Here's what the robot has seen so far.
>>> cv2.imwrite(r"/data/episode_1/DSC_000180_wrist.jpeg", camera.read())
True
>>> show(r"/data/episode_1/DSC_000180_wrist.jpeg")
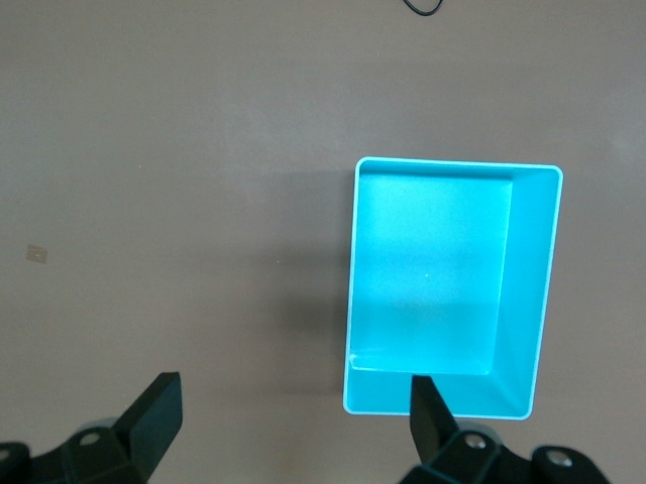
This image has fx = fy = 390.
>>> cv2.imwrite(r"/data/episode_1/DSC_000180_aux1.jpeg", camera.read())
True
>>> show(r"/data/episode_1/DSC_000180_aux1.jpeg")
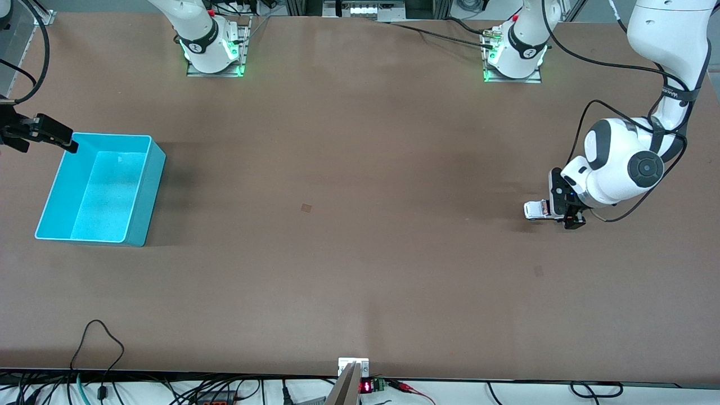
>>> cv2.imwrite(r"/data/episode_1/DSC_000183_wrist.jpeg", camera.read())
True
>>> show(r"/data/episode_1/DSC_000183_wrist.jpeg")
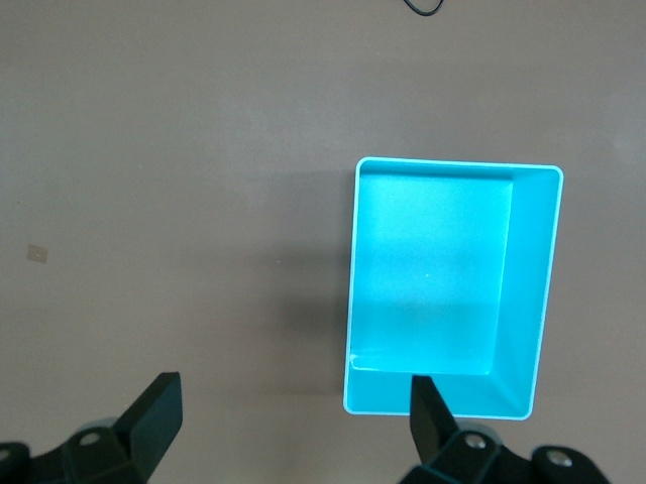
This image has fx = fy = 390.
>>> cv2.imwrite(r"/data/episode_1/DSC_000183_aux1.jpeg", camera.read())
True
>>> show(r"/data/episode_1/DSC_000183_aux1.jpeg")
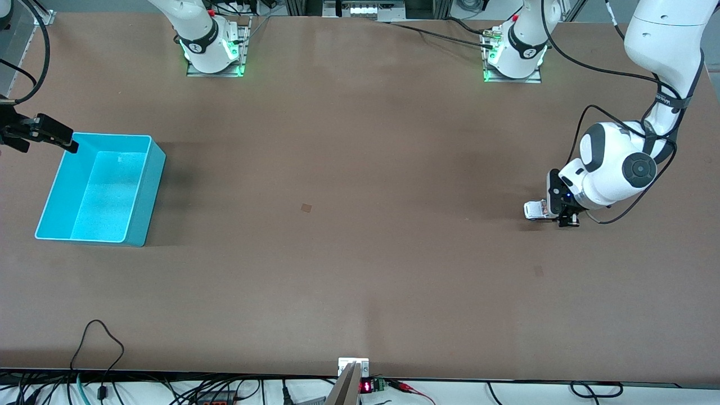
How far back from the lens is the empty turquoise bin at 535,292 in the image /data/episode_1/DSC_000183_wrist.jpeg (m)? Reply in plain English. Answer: The depth of the empty turquoise bin at 535,292 in the image /data/episode_1/DSC_000183_wrist.jpeg is 0.489 metres.
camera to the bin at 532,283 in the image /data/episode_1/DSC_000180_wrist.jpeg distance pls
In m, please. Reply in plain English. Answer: In camera coordinates, the bin at 532,283 in the image /data/episode_1/DSC_000180_wrist.jpeg has a depth of 0.496 metres.
